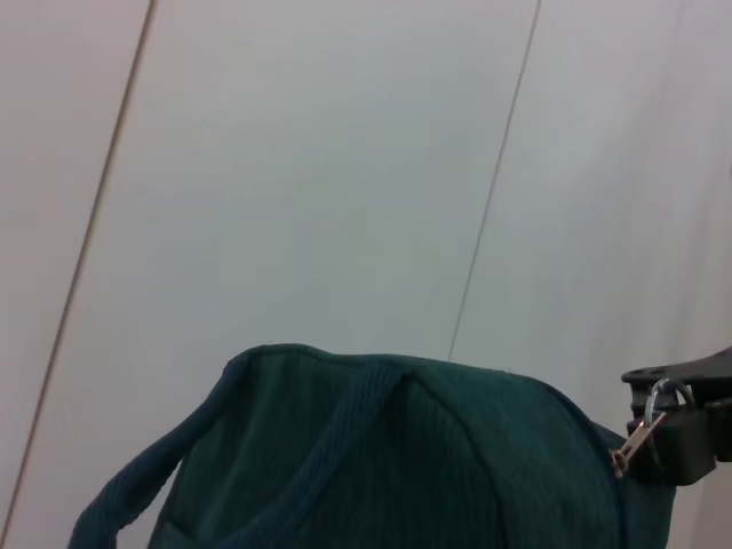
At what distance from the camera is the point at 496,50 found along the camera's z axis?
24.00 inches

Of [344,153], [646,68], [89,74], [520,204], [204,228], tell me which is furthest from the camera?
[646,68]

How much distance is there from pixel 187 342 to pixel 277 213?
10.3cm

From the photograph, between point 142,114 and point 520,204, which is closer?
point 142,114

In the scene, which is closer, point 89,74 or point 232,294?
point 89,74

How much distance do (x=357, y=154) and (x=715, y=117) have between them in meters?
0.762

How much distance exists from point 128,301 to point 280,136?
144mm

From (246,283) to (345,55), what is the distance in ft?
0.567

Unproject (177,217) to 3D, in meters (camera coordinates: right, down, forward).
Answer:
(-0.106, -0.035, 0.408)

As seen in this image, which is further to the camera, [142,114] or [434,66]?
[434,66]

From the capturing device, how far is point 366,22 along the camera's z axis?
492 mm

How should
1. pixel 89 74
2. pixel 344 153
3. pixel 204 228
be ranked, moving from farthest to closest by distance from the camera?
pixel 344 153, pixel 204 228, pixel 89 74

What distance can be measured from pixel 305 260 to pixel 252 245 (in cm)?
4.8

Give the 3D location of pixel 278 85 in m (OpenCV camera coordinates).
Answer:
(-0.051, -0.123, 0.446)

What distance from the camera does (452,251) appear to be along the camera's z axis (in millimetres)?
609

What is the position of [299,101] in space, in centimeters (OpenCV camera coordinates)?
(-3.9, -11.6, 45.9)

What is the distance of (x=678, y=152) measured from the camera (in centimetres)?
95.4

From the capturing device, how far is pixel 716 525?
136.3 cm

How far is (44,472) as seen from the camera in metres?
0.377

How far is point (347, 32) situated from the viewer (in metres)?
0.481

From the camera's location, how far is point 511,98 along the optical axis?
0.638 m

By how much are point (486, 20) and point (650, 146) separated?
389mm

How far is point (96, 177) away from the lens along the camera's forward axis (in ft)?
1.216
